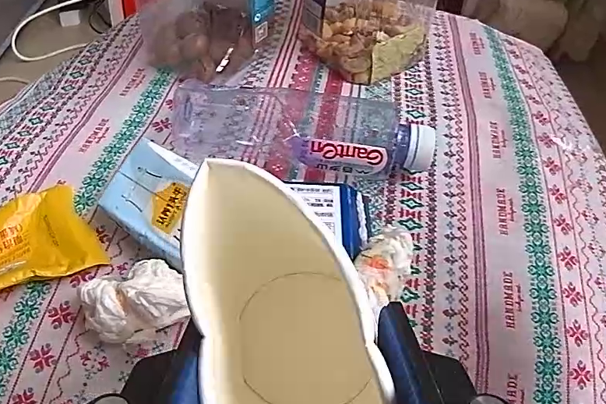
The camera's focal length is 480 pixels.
| the yellow wrapper at (34, 237) or the plastic bottle at (259, 125) in front | The yellow wrapper. |
| physical length of the plastic bottle at (259, 125) | 182 mm. |
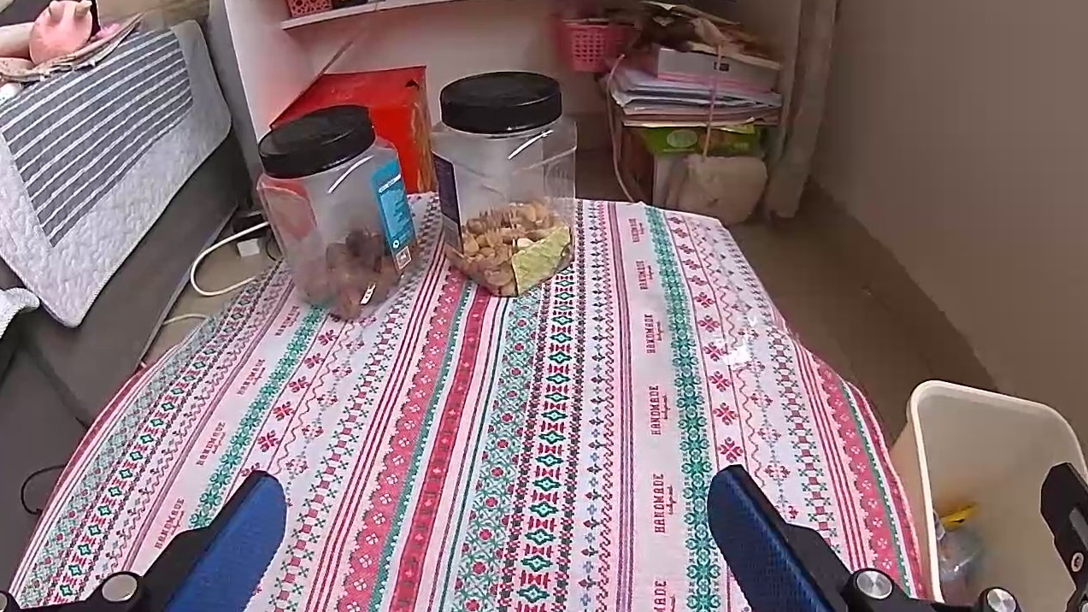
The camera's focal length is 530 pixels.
| the shorter jar at (329, 190) or the blue label at (396, 217) in front | The shorter jar. |
